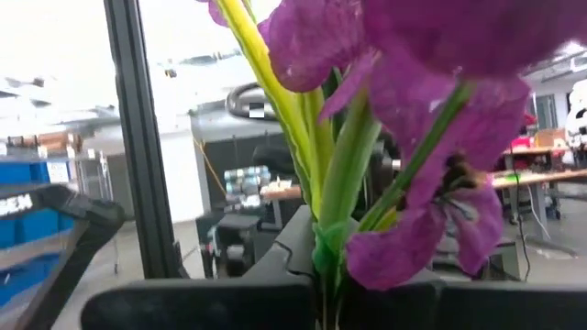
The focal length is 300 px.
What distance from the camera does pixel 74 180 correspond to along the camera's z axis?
11.295 ft

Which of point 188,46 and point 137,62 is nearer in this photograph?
point 137,62

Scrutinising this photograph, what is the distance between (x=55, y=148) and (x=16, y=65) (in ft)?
3.07

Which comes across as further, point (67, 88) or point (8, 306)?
point (67, 88)

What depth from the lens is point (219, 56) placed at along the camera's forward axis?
3.95 m

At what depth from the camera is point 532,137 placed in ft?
11.39

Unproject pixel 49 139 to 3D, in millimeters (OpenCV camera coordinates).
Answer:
(-2745, -298, 3280)

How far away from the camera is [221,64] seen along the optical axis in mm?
4099

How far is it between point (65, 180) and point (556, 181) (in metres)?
5.07

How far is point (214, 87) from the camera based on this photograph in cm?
419.8

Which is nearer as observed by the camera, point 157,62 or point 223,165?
point 157,62

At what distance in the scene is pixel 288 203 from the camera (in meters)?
2.64

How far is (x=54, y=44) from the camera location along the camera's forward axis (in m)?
3.16

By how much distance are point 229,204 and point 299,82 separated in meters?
2.52

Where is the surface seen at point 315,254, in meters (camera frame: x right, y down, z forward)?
(0.005, 0.021, 0.069)

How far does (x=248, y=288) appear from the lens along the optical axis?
34 mm

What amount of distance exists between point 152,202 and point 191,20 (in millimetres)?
3601
